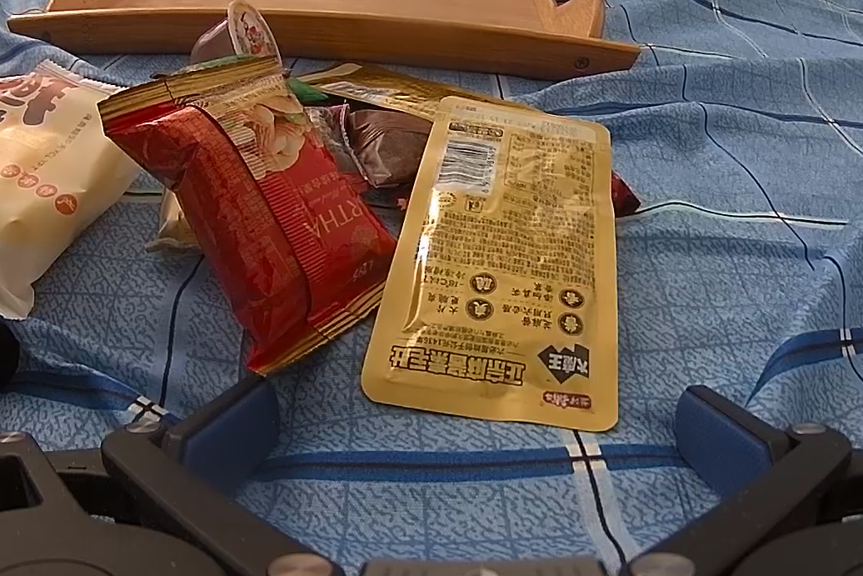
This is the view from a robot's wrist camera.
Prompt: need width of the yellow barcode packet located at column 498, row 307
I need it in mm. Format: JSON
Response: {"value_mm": 63}

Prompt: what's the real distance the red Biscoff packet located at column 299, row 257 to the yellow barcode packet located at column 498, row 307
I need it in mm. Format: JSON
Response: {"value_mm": 53}

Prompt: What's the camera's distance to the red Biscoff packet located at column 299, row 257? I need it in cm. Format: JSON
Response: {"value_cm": 15.3}

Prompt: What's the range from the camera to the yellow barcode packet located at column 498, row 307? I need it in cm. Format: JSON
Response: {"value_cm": 16.4}

